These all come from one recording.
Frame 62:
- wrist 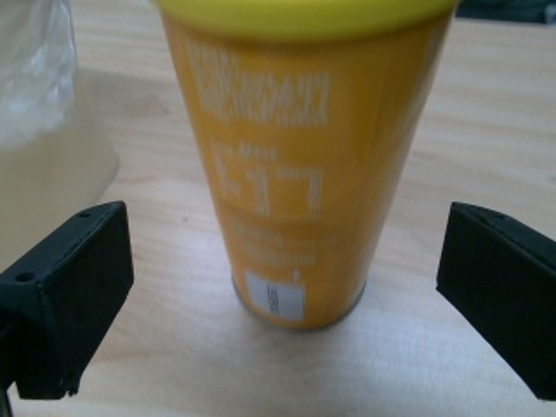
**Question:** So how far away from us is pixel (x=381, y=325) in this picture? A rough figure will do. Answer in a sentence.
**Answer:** The distance between the lens and pixel (x=381, y=325) is 18 centimetres.

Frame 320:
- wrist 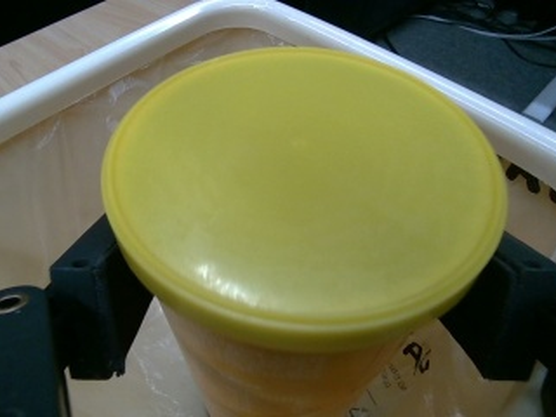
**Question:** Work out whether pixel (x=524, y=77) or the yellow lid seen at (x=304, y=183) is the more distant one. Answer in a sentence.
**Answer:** Of pixel (x=524, y=77) and the yellow lid seen at (x=304, y=183), the one farther from the camera is pixel (x=524, y=77).

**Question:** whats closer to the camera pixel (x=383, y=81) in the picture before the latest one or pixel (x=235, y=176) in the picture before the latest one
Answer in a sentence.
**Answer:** Comparing pixel (x=383, y=81) in the picture before the latest one and pixel (x=235, y=176) in the picture before the latest one, the smaller distance from the camera belongs to pixel (x=383, y=81) in the picture before the latest one.

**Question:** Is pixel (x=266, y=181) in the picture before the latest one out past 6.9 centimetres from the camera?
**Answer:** Yes

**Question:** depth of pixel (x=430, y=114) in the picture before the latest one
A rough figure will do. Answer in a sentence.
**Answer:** The range from the camera to pixel (x=430, y=114) in the picture before the latest one is 26 centimetres.

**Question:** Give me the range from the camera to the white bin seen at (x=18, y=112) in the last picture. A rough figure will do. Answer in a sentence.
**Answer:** In camera coordinates, the white bin seen at (x=18, y=112) in the last picture has a depth of 12 centimetres.

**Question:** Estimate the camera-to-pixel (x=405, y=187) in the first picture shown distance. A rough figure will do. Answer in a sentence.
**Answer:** Along the camera's viewing axis, pixel (x=405, y=187) in the first picture shown is 22 centimetres out.

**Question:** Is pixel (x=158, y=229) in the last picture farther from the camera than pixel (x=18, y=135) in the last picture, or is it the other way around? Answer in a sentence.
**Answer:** Checking pixel (x=158, y=229) in the last picture against pixel (x=18, y=135) in the last picture, the farther from the camera turns out to be pixel (x=18, y=135) in the last picture.

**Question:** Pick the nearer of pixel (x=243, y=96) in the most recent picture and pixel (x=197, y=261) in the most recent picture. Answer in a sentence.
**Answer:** Of the two, pixel (x=243, y=96) in the most recent picture and pixel (x=197, y=261) in the most recent picture, the one nearest the camera is pixel (x=197, y=261) in the most recent picture.

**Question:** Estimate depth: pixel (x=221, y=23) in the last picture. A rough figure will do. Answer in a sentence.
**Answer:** The camera sees pixel (x=221, y=23) in the last picture at a depth of 15 centimetres.

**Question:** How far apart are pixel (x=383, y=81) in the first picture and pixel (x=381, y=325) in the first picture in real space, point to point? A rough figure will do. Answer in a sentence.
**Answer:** Measured point to point, pixel (x=383, y=81) in the first picture and pixel (x=381, y=325) in the first picture are 13 centimetres apart.

